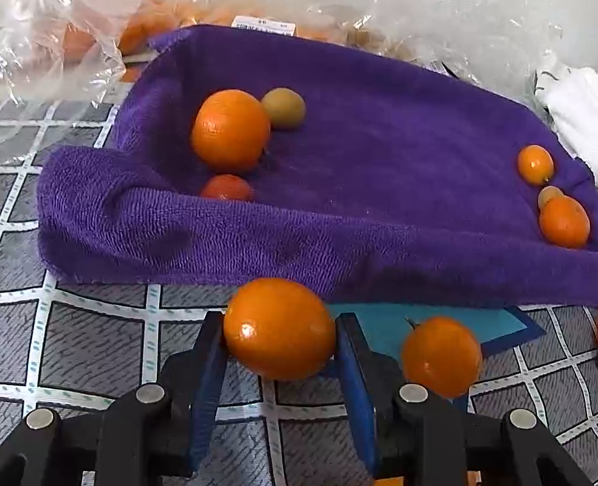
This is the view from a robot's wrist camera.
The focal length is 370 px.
The photo places pixel (160, 320) at a depth of 133 mm.
Between pixel (564, 274) and pixel (93, 176), the one lying at greater depth is pixel (564, 274).
Measured from the camera, the closer of pixel (481, 393) and pixel (100, 183) is pixel (100, 183).
The depth at pixel (138, 224) is 119 mm.
The estimated distance from pixel (93, 176) to pixel (481, 393) is 179 mm.
Relative to the camera, pixel (262, 157) sits at a depth of 203 mm.
